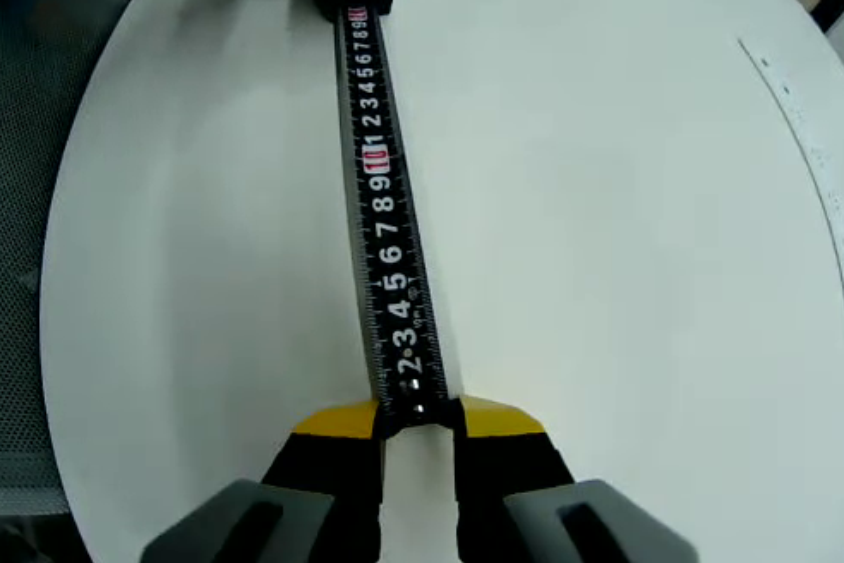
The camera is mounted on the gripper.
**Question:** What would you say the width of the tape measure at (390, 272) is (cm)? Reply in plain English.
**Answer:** Around 2.3 cm across.

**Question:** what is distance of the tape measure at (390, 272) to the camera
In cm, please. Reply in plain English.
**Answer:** Looks like 12.5 cm.

